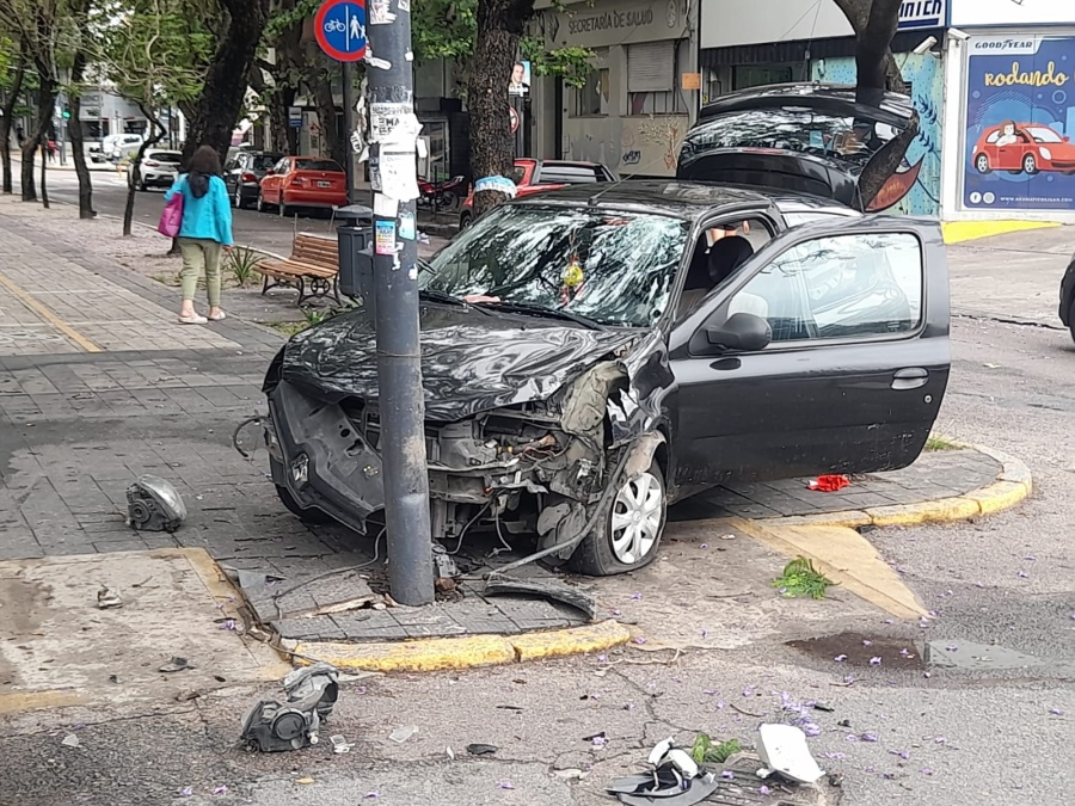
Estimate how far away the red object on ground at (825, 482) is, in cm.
852.3
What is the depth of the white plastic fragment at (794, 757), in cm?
445.7
